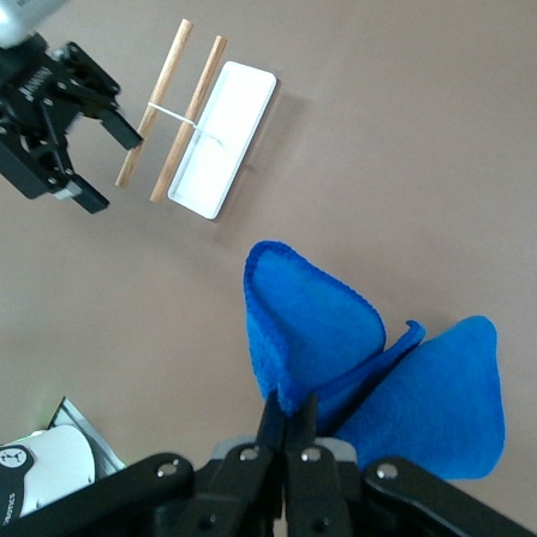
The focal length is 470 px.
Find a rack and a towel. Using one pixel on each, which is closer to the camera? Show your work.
Rack: at (220, 121), depth ≈ 74.4 cm
Towel: at (418, 381), depth ≈ 20.4 cm
Comparison: 20.4 < 74.4
Answer: towel
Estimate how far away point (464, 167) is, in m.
0.571
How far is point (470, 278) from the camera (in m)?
0.548
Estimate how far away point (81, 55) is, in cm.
42.4
